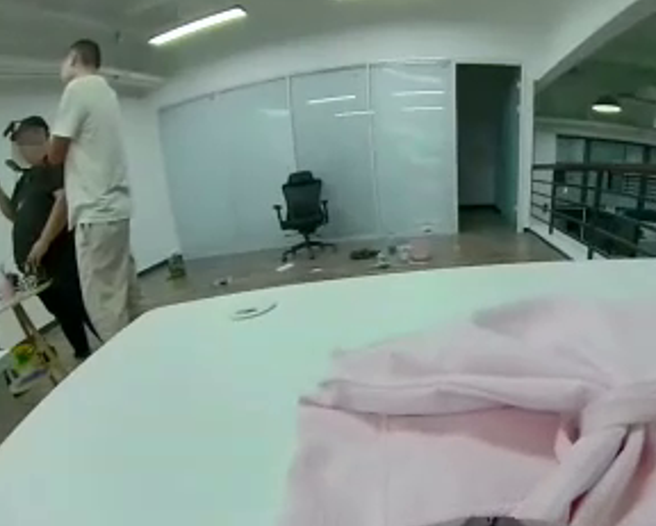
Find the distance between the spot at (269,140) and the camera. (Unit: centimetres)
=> 545.3 centimetres.
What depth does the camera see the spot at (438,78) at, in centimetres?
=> 462.4 centimetres.
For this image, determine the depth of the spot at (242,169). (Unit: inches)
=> 222.5 inches.
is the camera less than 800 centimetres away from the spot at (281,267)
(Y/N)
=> Y.
